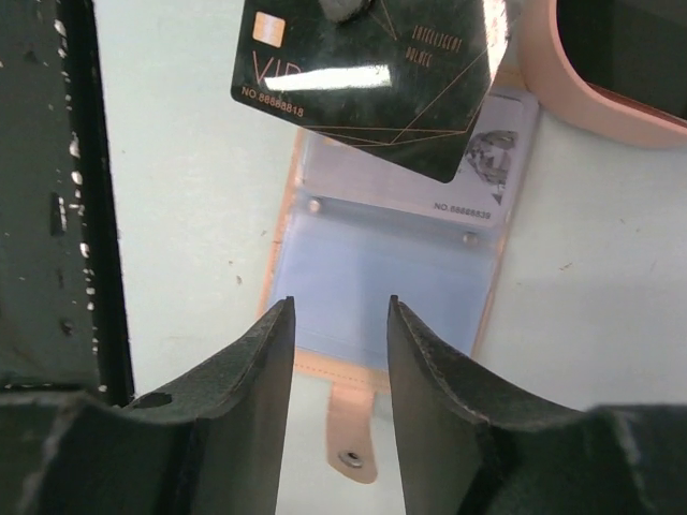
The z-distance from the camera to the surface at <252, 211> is 21.5 cm.
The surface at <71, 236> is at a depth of 21.5 cm.
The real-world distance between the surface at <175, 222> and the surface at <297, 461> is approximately 12.9 cm.
